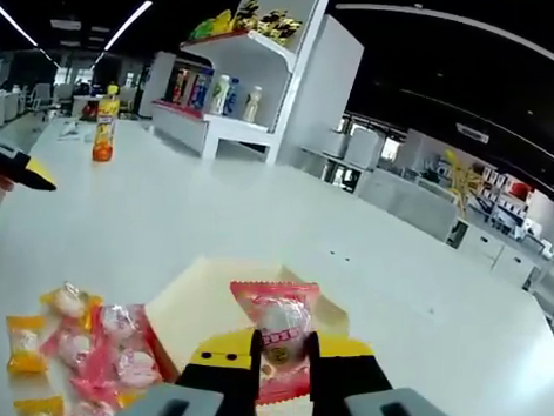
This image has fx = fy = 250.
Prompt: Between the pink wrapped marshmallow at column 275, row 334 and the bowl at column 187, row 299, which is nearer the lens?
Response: pink wrapped marshmallow

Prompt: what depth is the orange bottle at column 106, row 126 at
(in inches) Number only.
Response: 21.1

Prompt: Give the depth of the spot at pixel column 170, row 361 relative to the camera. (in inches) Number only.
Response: 6.3

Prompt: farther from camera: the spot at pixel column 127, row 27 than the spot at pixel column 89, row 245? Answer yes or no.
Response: yes

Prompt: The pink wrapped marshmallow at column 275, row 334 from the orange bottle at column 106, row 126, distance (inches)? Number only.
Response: 27.5

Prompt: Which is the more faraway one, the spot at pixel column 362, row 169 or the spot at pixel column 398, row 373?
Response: spot at pixel column 362, row 169

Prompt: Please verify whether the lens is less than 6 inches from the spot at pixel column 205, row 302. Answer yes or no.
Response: no

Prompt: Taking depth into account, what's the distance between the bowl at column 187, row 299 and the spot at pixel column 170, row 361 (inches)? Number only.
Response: 3.4

